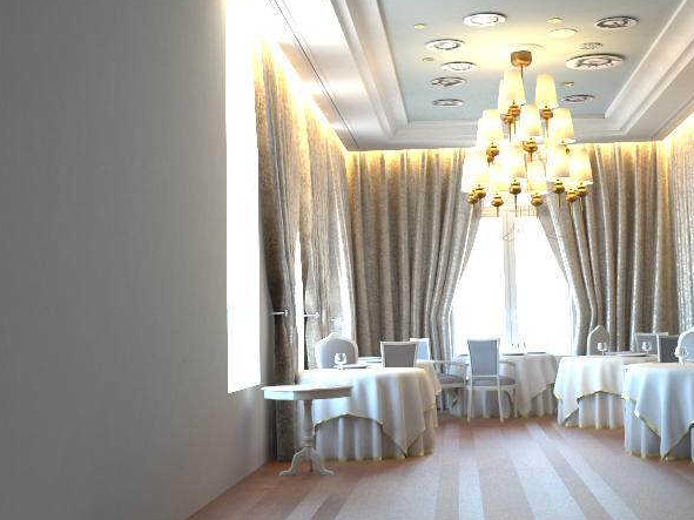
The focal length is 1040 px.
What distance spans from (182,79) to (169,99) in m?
0.40

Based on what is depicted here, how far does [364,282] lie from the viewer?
1631cm

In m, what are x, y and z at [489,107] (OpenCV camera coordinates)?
(2.00, -2.15, 14.52)

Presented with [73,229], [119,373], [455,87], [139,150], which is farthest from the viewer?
[455,87]

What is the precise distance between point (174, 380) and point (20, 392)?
246 cm

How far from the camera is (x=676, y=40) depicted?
35.7ft

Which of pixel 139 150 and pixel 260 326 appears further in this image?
pixel 260 326

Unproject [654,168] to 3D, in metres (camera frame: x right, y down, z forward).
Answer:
(4.84, -1.44, 16.13)

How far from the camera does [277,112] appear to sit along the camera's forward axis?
34.1 feet

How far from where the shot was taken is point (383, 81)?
1262 cm

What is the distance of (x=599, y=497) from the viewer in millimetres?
7636

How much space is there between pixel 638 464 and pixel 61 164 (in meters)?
6.22

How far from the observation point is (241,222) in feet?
33.2

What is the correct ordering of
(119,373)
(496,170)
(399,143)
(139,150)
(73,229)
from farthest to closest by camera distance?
1. (399,143)
2. (496,170)
3. (139,150)
4. (119,373)
5. (73,229)

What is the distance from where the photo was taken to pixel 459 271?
16107mm

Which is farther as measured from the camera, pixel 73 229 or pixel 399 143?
pixel 399 143

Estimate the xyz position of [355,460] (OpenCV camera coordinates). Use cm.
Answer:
(8, 193, 1015)

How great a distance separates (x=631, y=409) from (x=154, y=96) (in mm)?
5796

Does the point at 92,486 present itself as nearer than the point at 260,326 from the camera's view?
Yes

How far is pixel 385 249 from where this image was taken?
16300mm

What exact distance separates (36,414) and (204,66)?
13.0 ft

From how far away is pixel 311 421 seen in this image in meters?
9.39

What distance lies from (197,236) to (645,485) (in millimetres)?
3950
